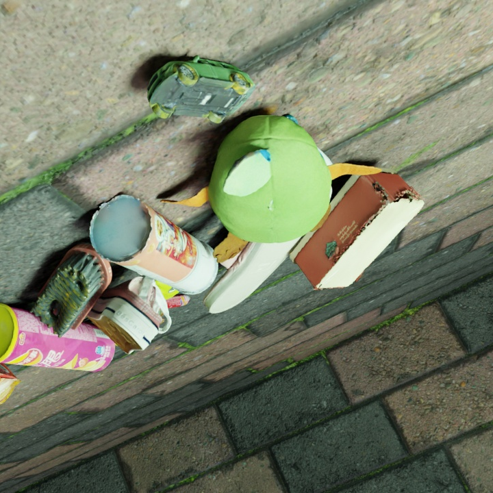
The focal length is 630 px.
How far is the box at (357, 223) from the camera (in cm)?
81.7
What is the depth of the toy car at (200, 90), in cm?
47.7
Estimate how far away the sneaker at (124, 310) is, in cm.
78.2
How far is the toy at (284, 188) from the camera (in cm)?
65.5
